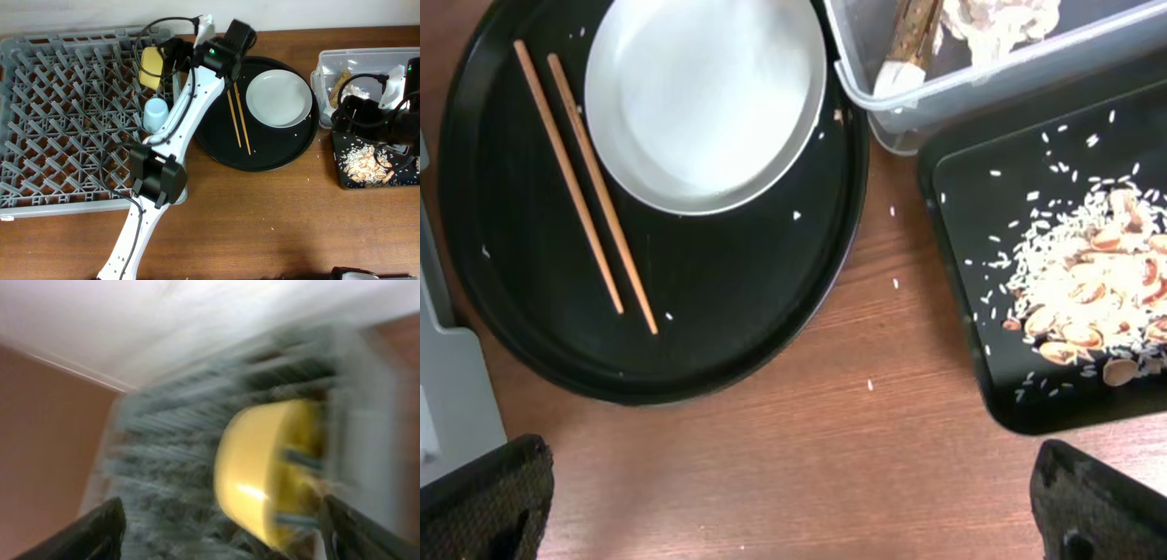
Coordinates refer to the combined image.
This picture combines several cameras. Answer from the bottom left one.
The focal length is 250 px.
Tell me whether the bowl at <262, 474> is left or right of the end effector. right
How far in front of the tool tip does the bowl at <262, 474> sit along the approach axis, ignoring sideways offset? 6.4cm
